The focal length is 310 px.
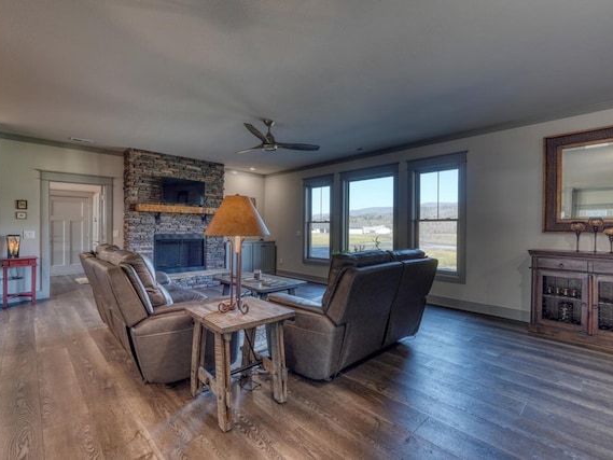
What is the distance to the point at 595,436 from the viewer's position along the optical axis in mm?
1873

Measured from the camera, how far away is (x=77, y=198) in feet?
28.0

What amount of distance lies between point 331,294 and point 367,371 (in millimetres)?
873

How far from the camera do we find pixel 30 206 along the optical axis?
5203 millimetres

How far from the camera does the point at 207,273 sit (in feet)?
21.4

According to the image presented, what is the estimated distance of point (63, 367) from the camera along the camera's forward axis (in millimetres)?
2765

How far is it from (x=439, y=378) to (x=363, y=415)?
2.92 ft

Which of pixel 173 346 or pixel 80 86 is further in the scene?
pixel 80 86

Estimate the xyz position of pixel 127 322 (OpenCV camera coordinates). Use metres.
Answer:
(-1.36, 0.71, 2.38)

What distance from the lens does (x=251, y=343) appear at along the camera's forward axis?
2590 mm

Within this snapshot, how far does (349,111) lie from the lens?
385 centimetres

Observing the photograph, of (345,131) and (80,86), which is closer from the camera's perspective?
(80,86)

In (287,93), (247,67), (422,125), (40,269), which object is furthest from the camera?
(40,269)

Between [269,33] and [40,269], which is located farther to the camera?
[40,269]

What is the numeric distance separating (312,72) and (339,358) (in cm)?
258

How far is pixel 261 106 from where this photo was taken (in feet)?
12.2

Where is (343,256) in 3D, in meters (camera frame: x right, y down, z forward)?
(0.30, 0.22, 2.47)

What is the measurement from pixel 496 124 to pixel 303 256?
4619 mm

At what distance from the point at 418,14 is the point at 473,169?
121 inches

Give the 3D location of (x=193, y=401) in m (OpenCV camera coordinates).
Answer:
(-0.82, 1.24, 2.25)

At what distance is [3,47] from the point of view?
2.54m

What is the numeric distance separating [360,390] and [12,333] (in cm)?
397

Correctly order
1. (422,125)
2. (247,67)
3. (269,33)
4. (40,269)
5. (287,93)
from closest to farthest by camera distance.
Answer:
(269,33)
(247,67)
(287,93)
(422,125)
(40,269)
